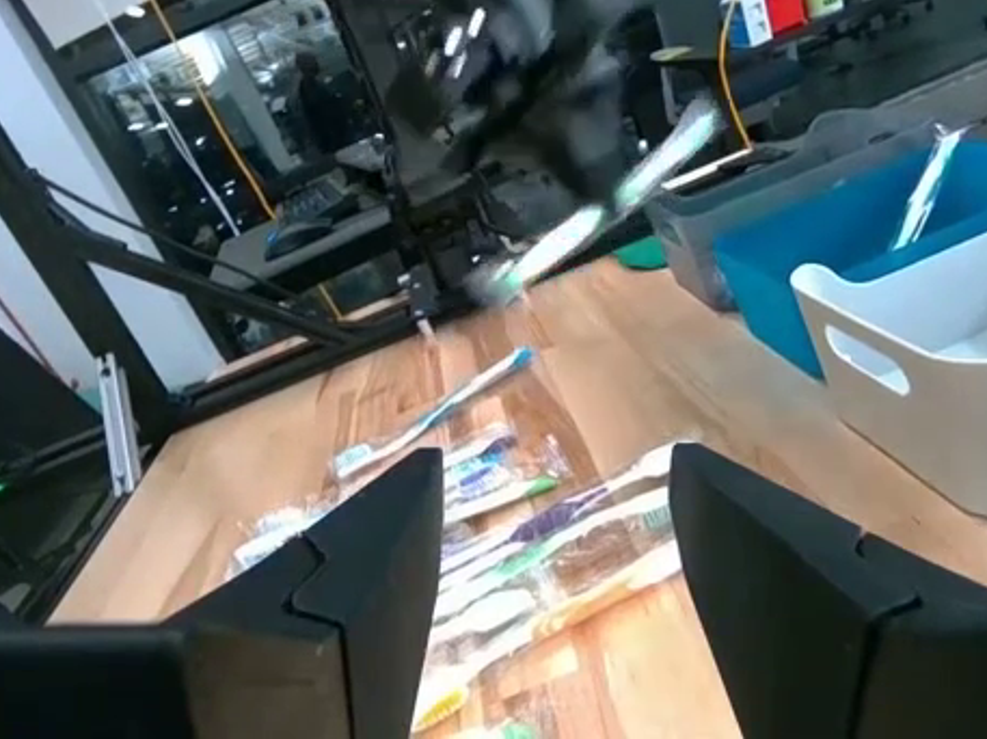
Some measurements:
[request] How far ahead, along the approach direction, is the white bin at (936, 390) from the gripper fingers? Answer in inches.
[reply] 5.7 inches or so.
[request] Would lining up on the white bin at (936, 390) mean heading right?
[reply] Yes
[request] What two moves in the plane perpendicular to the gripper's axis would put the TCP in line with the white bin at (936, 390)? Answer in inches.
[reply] Move the gripper 6.1 inches right and 2.0 inches down.
